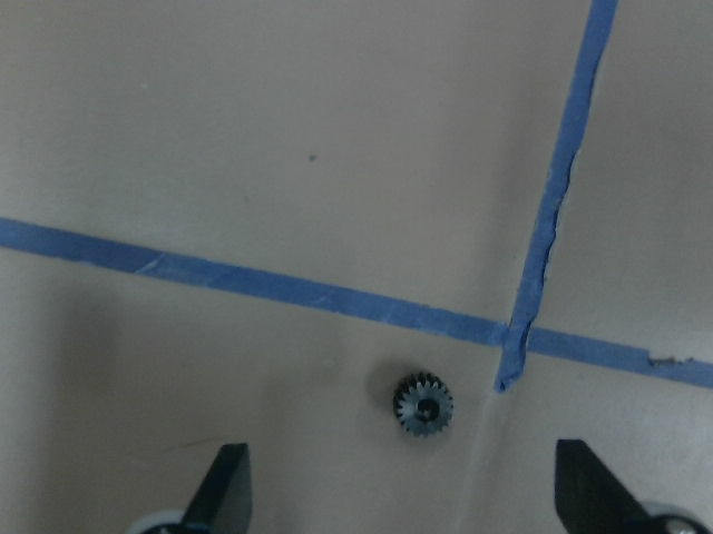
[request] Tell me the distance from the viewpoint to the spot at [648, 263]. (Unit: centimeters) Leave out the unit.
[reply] 20.1
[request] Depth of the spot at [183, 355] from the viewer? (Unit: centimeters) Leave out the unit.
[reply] 18.8
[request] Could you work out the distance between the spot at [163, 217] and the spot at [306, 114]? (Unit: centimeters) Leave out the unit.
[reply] 6.3
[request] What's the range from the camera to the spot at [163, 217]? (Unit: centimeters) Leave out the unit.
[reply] 18.3
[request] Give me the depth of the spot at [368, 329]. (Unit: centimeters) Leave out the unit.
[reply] 19.4
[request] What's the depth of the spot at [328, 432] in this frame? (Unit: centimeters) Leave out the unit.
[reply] 19.6
